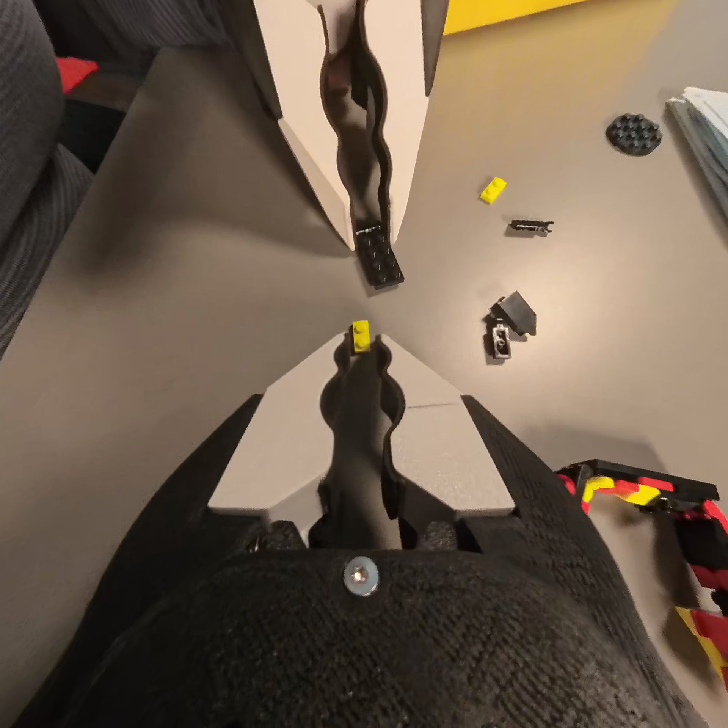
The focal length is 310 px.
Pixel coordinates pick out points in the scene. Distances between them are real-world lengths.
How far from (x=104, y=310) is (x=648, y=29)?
1.394 feet

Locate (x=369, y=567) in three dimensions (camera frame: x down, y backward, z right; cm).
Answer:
(3.5, -5.2, 0.1)

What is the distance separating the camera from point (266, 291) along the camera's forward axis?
0.537ft

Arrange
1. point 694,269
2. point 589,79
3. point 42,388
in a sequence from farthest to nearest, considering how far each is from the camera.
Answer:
point 589,79
point 694,269
point 42,388

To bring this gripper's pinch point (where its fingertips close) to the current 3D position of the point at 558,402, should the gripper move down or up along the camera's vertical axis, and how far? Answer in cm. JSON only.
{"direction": "down", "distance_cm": 3.2}

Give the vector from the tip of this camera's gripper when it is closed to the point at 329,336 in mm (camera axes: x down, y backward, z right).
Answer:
(-1, -4, -17)

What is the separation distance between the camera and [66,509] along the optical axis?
0.131 metres

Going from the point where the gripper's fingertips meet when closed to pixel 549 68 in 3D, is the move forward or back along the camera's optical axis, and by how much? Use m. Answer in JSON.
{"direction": "forward", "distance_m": 0.065}

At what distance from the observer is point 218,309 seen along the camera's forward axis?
0.160 metres

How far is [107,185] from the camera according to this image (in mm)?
181

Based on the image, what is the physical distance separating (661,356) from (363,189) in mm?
186

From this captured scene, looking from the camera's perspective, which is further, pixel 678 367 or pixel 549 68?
pixel 549 68

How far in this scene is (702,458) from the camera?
14.2cm

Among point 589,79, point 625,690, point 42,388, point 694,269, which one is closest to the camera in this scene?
point 625,690

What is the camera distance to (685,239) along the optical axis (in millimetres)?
178

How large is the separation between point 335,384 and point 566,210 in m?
0.181

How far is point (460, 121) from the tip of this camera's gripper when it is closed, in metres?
0.167

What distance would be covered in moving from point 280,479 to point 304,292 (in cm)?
11.5

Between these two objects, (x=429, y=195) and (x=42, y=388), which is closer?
(x=42, y=388)

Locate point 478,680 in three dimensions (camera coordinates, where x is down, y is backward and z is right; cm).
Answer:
(4.1, -4.0, 1.5)

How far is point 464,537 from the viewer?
62 millimetres

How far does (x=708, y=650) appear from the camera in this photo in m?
0.115

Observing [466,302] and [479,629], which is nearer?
[479,629]

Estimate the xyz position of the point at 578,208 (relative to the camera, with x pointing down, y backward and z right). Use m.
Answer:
(-0.093, -0.183, 0.129)

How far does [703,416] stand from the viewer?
14.8 centimetres

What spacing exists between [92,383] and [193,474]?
119 millimetres

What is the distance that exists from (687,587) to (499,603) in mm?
150
